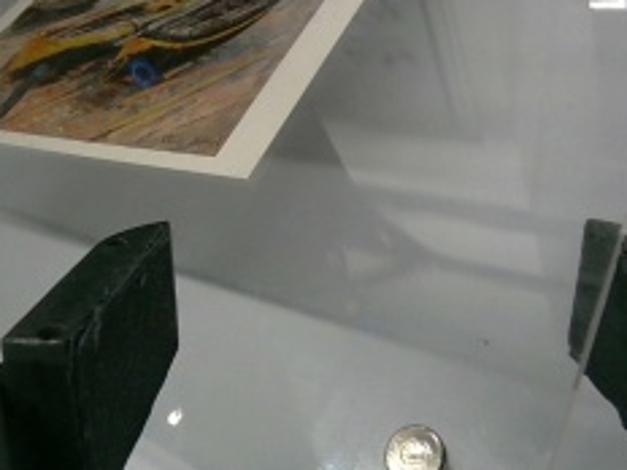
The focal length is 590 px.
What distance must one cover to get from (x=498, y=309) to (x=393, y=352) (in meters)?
0.028

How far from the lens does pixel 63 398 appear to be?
6.9 cm

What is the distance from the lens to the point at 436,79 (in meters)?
0.187

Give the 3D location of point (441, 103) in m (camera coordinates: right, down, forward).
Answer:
(0.040, -0.041, 0.181)

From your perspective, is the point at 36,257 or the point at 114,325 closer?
the point at 114,325

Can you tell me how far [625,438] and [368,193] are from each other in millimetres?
92

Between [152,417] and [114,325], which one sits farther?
[152,417]

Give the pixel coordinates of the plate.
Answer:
(458, 144)

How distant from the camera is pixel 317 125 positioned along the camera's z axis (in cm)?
19.9

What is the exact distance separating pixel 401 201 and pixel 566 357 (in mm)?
64

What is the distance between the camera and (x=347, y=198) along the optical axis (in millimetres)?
179

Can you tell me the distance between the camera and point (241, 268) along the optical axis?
0.183 meters

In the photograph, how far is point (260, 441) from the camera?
15.2 cm

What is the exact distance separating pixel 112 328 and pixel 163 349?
0.063 ft

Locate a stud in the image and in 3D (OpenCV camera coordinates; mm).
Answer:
[417, 455], at (23, 50, 132)

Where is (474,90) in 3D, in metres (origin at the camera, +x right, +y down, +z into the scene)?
(0.049, -0.044, 0.178)

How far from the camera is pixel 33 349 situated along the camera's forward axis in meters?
0.067

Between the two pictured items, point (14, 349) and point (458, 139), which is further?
point (458, 139)

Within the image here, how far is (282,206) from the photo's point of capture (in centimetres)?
18.8
